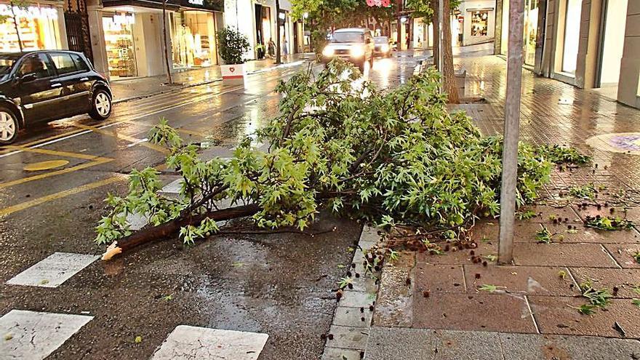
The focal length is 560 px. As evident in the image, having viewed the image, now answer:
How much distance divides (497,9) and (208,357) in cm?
4043

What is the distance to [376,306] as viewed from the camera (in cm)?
389

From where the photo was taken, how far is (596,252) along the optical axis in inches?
181

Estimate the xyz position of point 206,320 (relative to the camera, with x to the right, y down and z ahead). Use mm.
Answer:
(-794, 985, 3932)

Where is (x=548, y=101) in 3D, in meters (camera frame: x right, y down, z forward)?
(5.83, -2.01, 14.32)

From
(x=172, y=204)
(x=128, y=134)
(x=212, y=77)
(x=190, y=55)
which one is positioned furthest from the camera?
(x=190, y=55)

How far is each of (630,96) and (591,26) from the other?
4097 millimetres

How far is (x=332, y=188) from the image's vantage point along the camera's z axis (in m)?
5.83

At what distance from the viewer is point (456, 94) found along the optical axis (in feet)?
46.5

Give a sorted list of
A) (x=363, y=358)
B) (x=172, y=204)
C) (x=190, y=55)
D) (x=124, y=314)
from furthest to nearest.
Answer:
(x=190, y=55) > (x=172, y=204) > (x=124, y=314) > (x=363, y=358)

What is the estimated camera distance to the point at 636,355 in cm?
315

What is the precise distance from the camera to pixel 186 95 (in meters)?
19.8

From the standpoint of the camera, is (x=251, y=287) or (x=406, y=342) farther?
(x=251, y=287)

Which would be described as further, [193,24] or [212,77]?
[193,24]

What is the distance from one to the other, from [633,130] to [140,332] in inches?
367

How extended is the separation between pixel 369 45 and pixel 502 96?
56.3ft

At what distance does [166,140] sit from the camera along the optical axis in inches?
222

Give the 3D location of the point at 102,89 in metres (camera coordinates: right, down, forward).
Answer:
(-5.43, -2.27, 14.00)

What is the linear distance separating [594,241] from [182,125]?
9.88 meters

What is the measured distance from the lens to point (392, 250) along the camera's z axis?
483 cm

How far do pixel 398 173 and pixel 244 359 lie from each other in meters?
2.79

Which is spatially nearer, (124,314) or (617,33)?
(124,314)

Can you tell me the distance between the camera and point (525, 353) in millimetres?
3207
